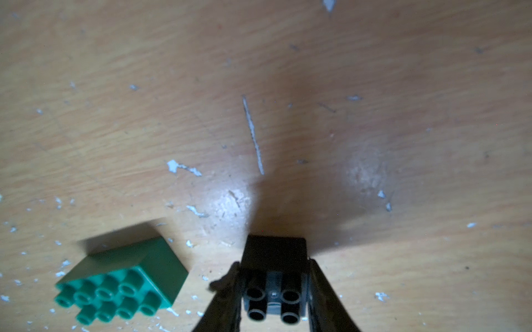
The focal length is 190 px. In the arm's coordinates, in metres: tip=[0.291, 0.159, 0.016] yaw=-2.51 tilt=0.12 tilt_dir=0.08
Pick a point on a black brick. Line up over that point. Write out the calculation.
Black brick: at (273, 252)
Where the gripper would land: (272, 254)
Gap right in the image ≈ 0.002 m
Gap up in the image ≈ 0.012 m
Image right, in the arm's axes = (cos(yaw), sin(yaw)) = (cos(-2.51), sin(-2.51)) = (-0.807, -0.590)
Image up, in the arm's axes = (-sin(yaw), cos(yaw)) = (0.590, -0.807)
Move = gap right * image right + gap up * image up = 0.002 * (-0.807, -0.590) + 0.012 * (0.590, -0.807) = (0.005, -0.011) m
Target = tip + move = (0.291, 0.159) + (0.005, -0.011) = (0.296, 0.148) m
Length of the move = sqrt(0.005^2 + (-0.011)^2) = 0.012 m
Lined up already (within 0.02 m)? 0.012 < 0.02, so yes
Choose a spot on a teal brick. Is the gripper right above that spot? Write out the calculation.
Teal brick: at (127, 276)
Where the gripper would land: (272, 254)
Gap right in the image ≈ -0.071 m
Gap up in the image ≈ 0.000 m
Image right, in the arm's axes = (cos(yaw), sin(yaw)) = (cos(-2.51), sin(-2.51)) = (-0.807, -0.590)
Image up, in the arm's axes = (-sin(yaw), cos(yaw)) = (0.590, -0.807)
Move = gap right * image right + gap up * image up = -0.071 * (-0.807, -0.590) + 0.000 * (0.590, -0.807) = (0.057, 0.042) m
Target = tip + move = (0.291, 0.159) + (0.057, 0.042) = (0.348, 0.201) m
Length of the move = sqrt(0.057^2 + 0.042^2) = 0.071 m
Lined up (within 0.02 m)? 0.071 >= 0.02, so no
